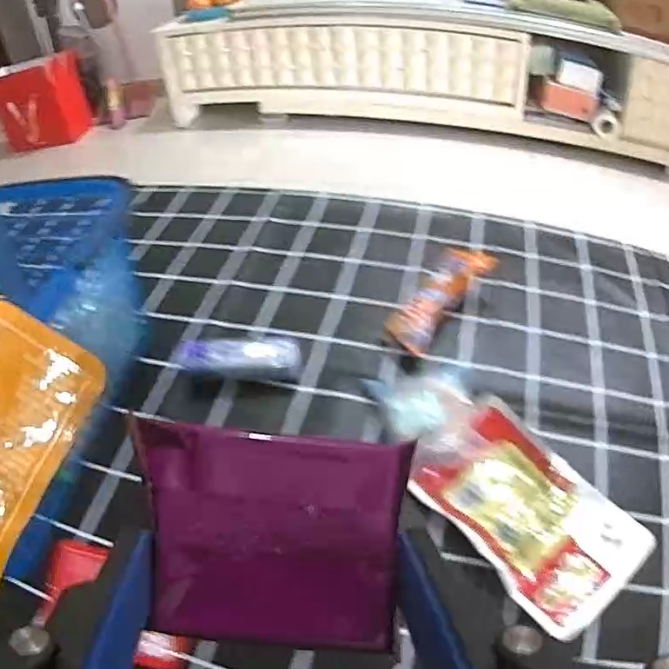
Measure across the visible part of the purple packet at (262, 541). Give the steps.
Real span ≈ 4.6 cm
Opposite edges: (254, 641), (272, 436)
Span in the image = sqrt((272 - 254)^2 + (641 - 436)^2) = 206 px
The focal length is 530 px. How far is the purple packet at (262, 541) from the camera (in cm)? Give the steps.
Distance from the camera = focal length * real span / span in the image = 530 * 4.6 / 206 = 11.8 cm
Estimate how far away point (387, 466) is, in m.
0.117
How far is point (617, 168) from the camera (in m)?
1.254
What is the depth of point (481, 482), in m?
0.294
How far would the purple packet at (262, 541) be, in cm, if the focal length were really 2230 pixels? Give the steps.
Distance from the camera = focal length * real span / span in the image = 2230 * 4.6 / 206 = 49.8 cm
